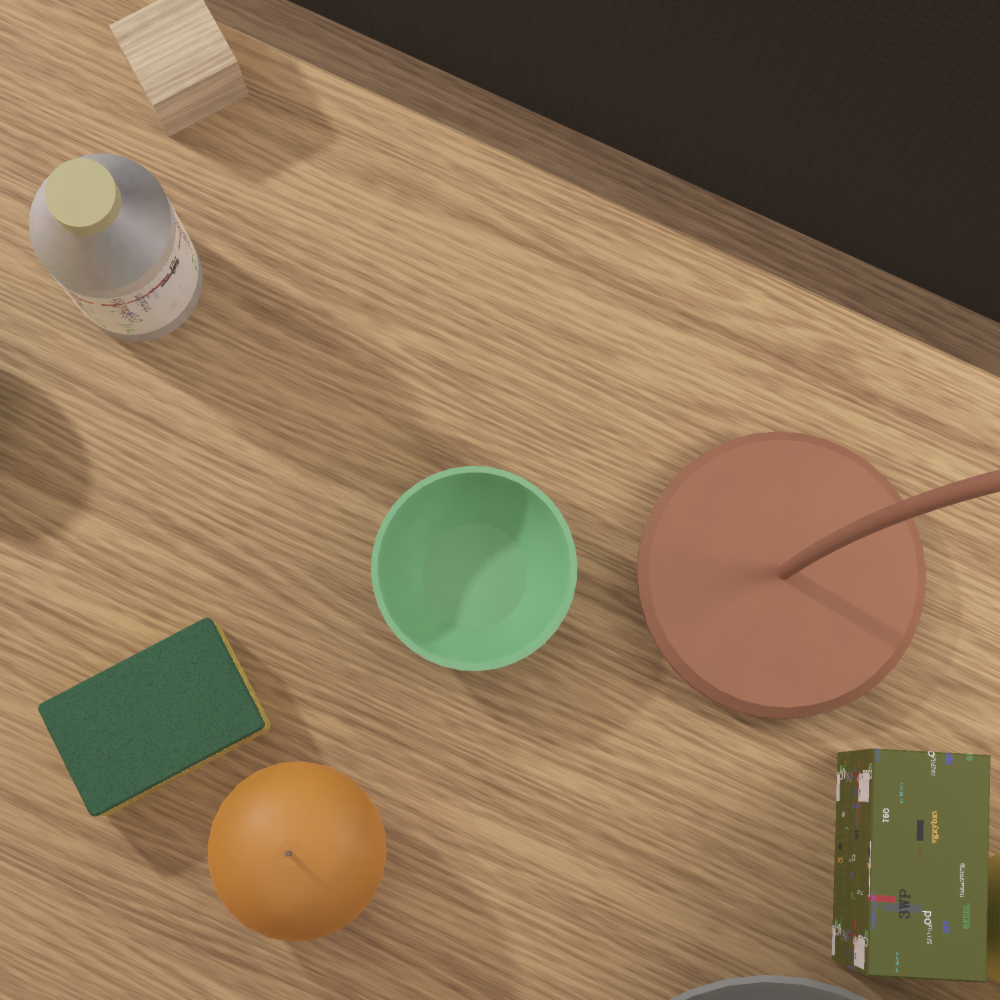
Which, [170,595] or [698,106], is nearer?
[170,595]

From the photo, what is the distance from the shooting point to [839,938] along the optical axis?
901 mm

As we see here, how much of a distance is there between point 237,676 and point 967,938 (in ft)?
1.134

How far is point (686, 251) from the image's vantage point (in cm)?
96.9

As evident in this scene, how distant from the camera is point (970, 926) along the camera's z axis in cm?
83.6

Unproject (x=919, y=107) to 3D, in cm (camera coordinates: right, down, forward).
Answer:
(32.0, -29.9, 148.9)

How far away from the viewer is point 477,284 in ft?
3.169

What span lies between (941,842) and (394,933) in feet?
0.848

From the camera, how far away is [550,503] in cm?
91.2

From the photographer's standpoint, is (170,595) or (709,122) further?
(709,122)

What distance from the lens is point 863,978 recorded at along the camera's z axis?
0.917 m

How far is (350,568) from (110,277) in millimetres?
185

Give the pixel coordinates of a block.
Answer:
(180, 61)

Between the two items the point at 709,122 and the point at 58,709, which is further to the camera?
the point at 709,122

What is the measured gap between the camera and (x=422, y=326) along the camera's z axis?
37.89 inches

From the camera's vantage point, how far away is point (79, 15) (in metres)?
0.985

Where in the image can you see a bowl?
[474, 568]

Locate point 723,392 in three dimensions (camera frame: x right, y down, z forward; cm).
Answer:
(11.0, -5.3, 95.9)

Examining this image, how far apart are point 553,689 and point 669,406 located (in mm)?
150
